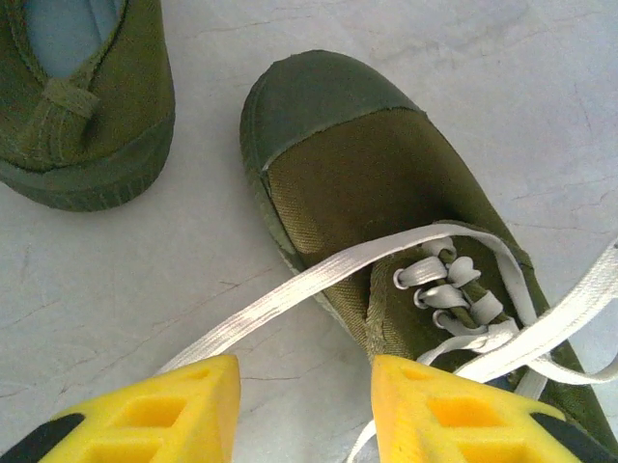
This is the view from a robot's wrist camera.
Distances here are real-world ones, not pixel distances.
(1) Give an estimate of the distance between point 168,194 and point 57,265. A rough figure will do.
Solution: roughly 0.05 meters
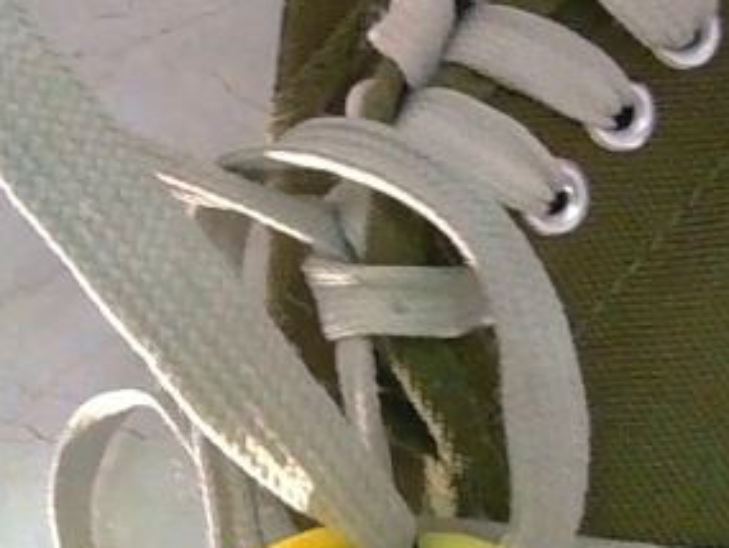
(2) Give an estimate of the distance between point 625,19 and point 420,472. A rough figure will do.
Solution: roughly 0.05 meters
